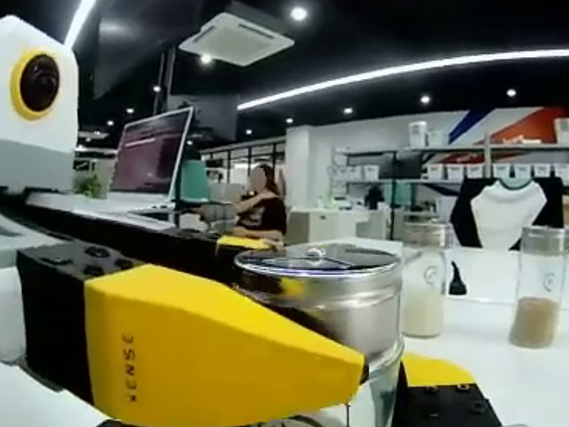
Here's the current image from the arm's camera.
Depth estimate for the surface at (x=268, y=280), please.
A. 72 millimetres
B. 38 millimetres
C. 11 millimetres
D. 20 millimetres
A. 72 millimetres
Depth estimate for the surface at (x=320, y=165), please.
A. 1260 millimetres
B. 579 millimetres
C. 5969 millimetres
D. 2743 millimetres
C. 5969 millimetres
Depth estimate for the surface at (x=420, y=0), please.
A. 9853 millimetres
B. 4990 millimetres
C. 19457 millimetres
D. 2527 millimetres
D. 2527 millimetres
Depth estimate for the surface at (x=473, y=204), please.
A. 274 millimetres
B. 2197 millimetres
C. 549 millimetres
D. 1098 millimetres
D. 1098 millimetres
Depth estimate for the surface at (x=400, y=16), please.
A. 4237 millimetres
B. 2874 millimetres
B. 2874 millimetres
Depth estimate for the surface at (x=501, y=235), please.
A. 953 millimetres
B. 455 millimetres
A. 953 millimetres
